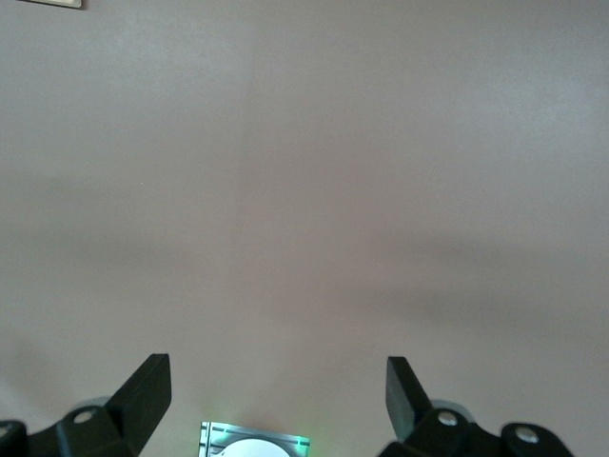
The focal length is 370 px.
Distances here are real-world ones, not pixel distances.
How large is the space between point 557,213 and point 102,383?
0.793 meters

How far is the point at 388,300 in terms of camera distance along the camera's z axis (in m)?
0.580

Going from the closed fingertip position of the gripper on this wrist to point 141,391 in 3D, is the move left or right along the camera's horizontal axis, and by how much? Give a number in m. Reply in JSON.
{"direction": "left", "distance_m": 0.045}

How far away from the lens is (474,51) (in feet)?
1.570

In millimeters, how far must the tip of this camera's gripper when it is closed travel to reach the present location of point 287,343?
463

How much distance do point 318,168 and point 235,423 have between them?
0.478 metres

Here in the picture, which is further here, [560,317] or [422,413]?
[560,317]

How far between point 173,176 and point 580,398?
0.752 meters

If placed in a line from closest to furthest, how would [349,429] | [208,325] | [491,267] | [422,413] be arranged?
[422,413] < [491,267] < [208,325] < [349,429]

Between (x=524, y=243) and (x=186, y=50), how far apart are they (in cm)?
55.6

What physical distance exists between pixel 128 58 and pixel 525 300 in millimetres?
682

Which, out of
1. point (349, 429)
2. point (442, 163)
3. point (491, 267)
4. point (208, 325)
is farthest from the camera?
point (349, 429)

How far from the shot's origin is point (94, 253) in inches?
22.83

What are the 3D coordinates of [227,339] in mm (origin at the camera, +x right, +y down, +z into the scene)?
(-131, 182, 612)

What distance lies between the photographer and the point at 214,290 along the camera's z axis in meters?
0.589

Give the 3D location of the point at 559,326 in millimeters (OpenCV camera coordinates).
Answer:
(402, 153, 579)

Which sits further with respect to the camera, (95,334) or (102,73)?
(95,334)

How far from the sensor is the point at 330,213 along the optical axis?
1.791ft

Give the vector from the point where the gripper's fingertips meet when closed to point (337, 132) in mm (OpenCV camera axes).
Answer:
(53, -195, 350)

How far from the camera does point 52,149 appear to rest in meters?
0.537

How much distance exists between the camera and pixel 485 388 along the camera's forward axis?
0.616m

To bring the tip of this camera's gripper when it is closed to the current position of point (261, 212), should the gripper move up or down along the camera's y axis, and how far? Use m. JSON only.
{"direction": "up", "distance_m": 0.085}

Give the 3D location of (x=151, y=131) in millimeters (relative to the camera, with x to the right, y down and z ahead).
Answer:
(-222, -140, 524)

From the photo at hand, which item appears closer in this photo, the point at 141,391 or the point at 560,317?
the point at 141,391

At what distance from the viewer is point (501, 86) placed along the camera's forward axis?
488mm

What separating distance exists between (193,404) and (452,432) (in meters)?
0.655

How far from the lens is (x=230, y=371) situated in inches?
24.76
